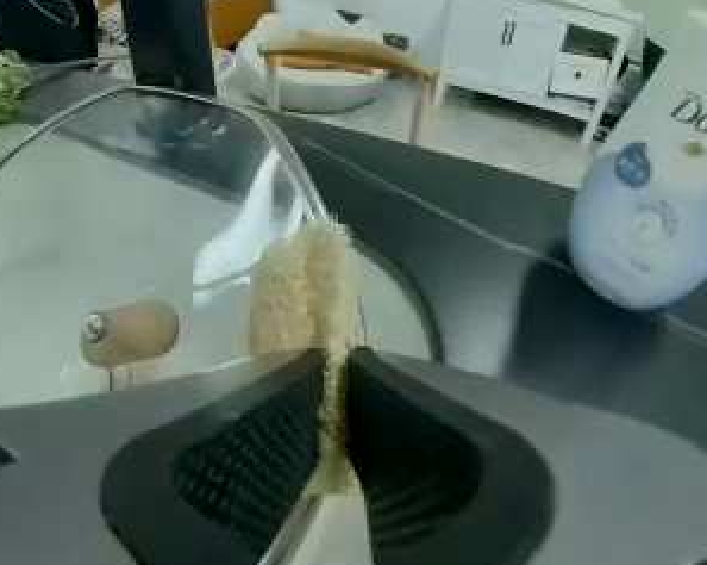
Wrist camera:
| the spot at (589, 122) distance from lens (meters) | 1.71 |
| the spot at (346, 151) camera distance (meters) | 0.22 |
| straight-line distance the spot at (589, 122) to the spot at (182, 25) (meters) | 2.23 |
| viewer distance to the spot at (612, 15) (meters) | 1.24 |
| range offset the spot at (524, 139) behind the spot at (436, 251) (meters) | 1.60 |
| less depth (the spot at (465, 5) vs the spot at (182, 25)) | spot at (182, 25) |
